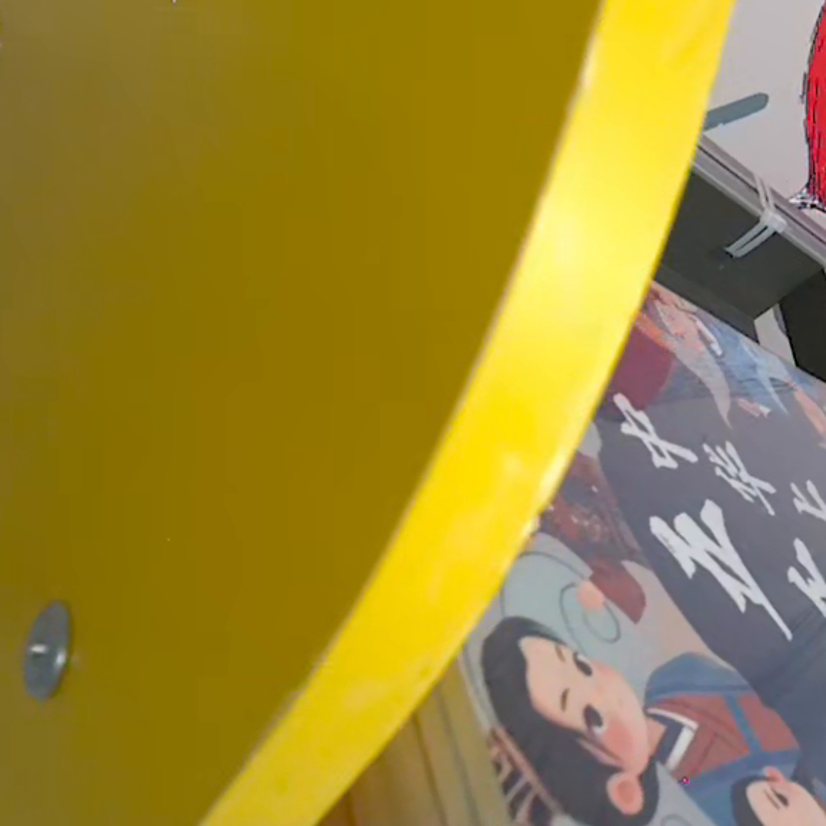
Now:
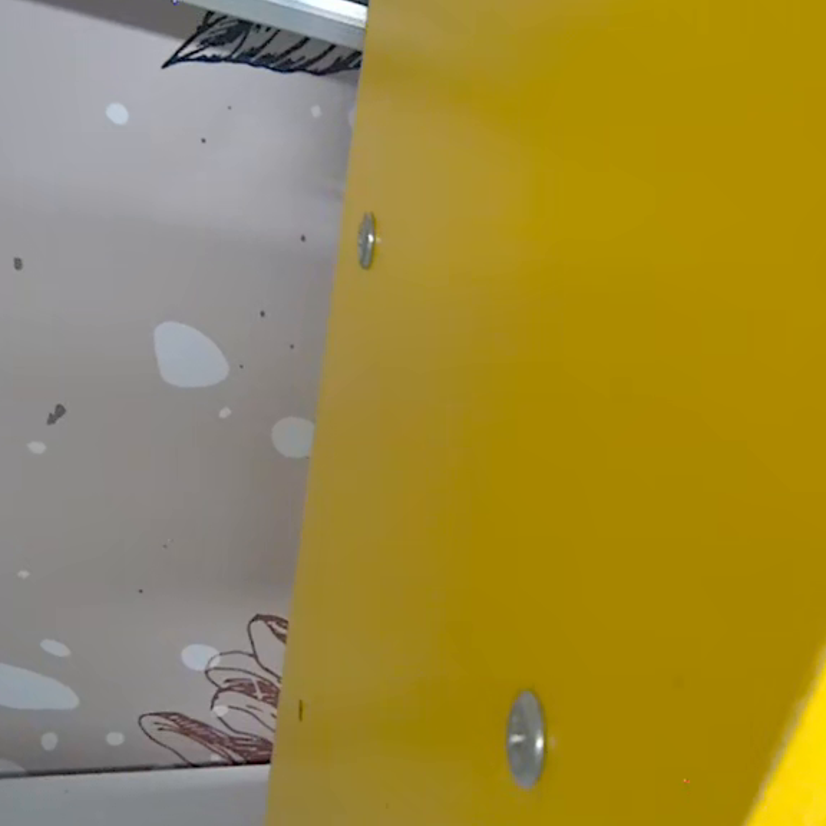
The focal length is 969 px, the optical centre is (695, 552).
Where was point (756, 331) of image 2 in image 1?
[320, 356]
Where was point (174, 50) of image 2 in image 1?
out of view
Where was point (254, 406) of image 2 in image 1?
out of view
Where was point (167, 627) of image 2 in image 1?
out of view
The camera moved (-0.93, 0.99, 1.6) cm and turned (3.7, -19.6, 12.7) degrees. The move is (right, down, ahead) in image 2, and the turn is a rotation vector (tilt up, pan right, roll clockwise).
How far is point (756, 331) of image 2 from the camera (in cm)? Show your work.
Match in image 1: (320, 356)
Lens distortion: small, but non-square pixels can throw off triangulation
Depth by eye: about 7.5 cm
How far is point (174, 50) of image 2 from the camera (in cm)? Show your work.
Match in image 1: out of view, so can't triangulate
Depth by eye: about 37.4 cm
